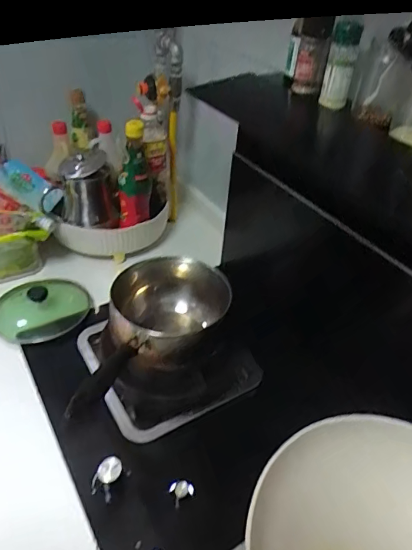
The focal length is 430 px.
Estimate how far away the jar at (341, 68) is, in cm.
61.0
